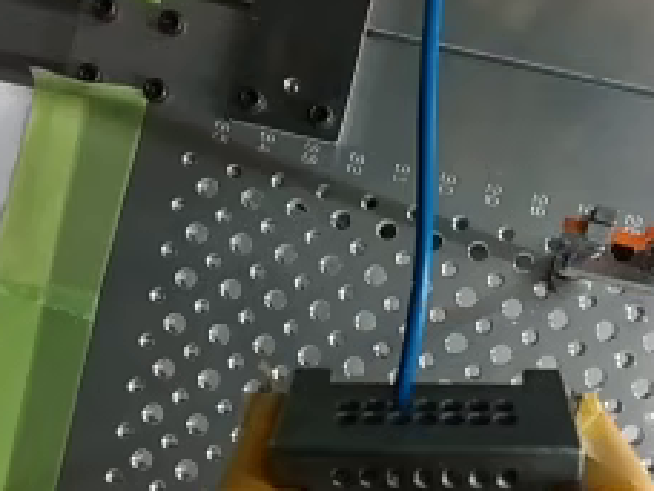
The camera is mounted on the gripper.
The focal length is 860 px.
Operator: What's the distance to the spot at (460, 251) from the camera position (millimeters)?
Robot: 362 mm
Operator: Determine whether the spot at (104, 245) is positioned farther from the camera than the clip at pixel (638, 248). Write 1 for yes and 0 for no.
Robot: 1
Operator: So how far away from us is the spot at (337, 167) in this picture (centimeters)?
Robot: 37 cm
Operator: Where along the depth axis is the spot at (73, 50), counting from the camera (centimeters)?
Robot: 40 cm
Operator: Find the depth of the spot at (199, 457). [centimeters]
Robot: 37 cm
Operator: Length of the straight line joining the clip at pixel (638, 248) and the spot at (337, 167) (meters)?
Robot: 0.19 m
